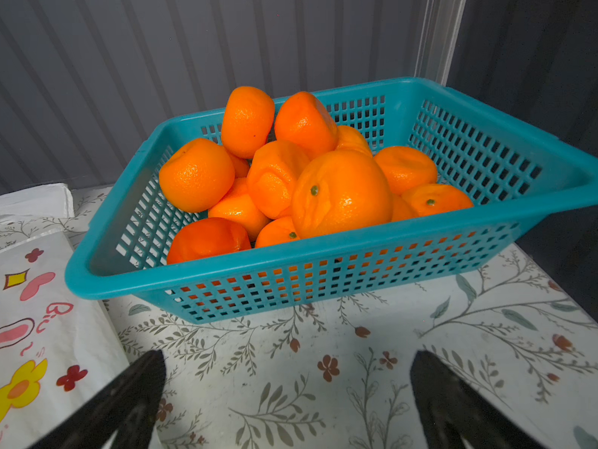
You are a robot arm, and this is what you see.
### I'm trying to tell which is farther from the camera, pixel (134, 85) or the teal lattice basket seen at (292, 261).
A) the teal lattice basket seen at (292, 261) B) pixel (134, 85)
B

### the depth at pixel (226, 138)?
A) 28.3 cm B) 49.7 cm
A

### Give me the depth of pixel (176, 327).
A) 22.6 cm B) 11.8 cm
A

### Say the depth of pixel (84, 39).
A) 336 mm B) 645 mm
A

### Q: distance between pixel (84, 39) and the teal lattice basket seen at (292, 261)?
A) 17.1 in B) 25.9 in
A

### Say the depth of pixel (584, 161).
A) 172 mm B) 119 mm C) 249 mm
A

